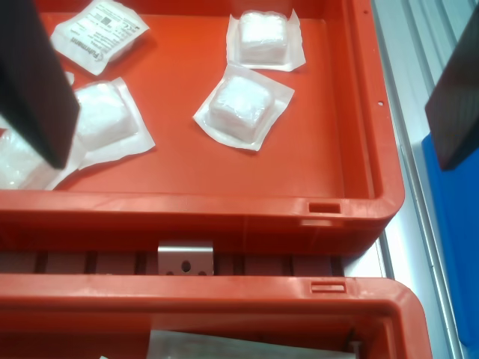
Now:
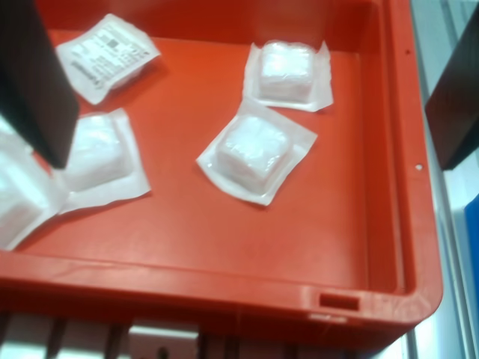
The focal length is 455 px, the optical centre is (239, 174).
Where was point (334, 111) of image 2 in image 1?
[306, 69]
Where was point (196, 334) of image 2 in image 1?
[211, 249]
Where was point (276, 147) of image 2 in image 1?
[261, 101]
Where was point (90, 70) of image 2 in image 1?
[89, 45]
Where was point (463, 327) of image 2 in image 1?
[424, 233]
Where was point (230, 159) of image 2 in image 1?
[223, 113]
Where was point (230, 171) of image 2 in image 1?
[223, 124]
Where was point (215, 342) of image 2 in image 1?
[225, 261]
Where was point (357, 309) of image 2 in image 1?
[339, 212]
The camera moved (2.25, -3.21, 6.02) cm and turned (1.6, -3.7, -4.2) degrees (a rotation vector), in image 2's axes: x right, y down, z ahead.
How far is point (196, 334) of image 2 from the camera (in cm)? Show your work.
Match in image 1: (211, 249)
Lens distortion: small
Without the rotation = (211, 249) rotated by (-1.6, 3.7, 4.2) degrees = (234, 261)
Shift in y = 261 - 334 = -73 px
Pixels from centre = 261 - 174 = 87 px
Depth = (focal length * move down - pixels from centre * move ahead) / shift = (455 * (-3.21) - 87 * 6.02) / (-73) = (-1460.55 - 523.74) / (-73) = -1984.29 / (-73) = 27.2 cm
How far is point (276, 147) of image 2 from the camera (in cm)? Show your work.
Match in image 1: (261, 101)
Lens distortion: small
Without the rotation = (261, 101) rotated by (-1.6, 3.7, 4.2) degrees = (295, 116)
Shift in y = 116 - 147 = -31 px
Pixels from centre = 116 - 174 = -58 px
Depth = (focal length * move down - pixels from centre * move ahead) / shift = (455 * (-3.21) - (-58) * 6.02) / (-31) = (-1460.55 - (-349.16)) / (-31) = -1111.39 / (-31) = 35.9 cm
